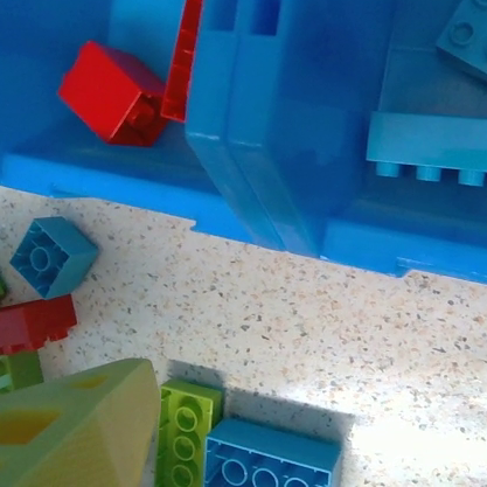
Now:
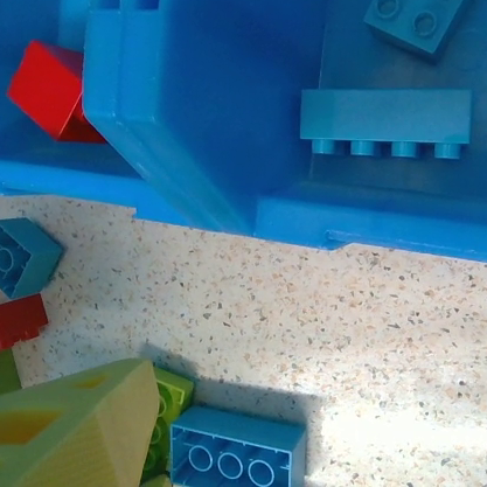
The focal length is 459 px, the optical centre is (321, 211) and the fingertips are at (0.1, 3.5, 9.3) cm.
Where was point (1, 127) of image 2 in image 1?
[47, 126]
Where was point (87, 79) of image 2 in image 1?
[184, 98]
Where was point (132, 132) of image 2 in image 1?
[231, 155]
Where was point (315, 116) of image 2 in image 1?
[385, 139]
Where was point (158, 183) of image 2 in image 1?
[238, 203]
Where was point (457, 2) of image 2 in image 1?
out of view
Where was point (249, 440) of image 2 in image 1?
[285, 456]
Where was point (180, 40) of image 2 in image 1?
[290, 66]
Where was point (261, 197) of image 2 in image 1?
[330, 220]
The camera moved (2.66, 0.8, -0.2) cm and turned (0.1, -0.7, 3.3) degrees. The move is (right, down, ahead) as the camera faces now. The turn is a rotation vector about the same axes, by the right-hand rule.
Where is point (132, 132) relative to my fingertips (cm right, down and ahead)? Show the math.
Match in image 1: (231, 155)
Lens distortion: small
Corrected for the turn = (231, 155) rotated by (-0.1, 0.7, -3.3) degrees = (234, 161)
Shift in x = 234 - 132 = 102 px
Pixels from centre = 234 - 321 = -87 px
Depth = (focal length * move right - pixels from centre * move ahead) / shift = (459 * 2.66 - (-87) * (-0.2)) / 102 = (1220.94 - 17.4) / 102 = 1203.54 / 102 = 11.8 cm
Right of the camera = (x - centre x) * depth / focal length = (132 - 321) * 11.8 / 459 = -4.9 cm
Down from the camera = (y - centre y) * depth / focal length = (132 - 211) * 11.8 / 459 = -2.0 cm
From the fingertips = (right, down, depth) - fingertips = (-4.9, -2.0, 11.8) - (0.1, 3.5, 9.3) = (-5.0, -5.5, 2.5) cm
Between the fingers? no
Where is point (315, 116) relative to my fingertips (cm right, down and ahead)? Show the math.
Match in image 1: (385, 139)
Lens distortion: small
Corrected for the turn = (385, 139) rotated by (-0.1, 0.7, -3.3) degrees = (386, 136)
Shift in x = 386 - 315 = 71 px
Pixels from centre = 386 - 321 = 65 px
Depth = (focal length * move right - pixels from centre * move ahead) / shift = (459 * 2.66 - 65 * (-0.2)) / 71 = (1220.94 - (-13)) / 71 = 1233.94 / 71 = 17.4 cm
Right of the camera = (x - centre x) * depth / focal length = (315 - 321) * 17.4 / 459 = -0.2 cm
Down from the camera = (y - centre y) * depth / focal length = (116 - 211) * 17.4 / 459 = -3.6 cm
From the fingertips = (right, down, depth) - fingertips = (-0.2, -3.6, 17.4) - (0.1, 3.5, 9.3) = (-0.3, -7.1, 8.1) cm
Between the fingers? no
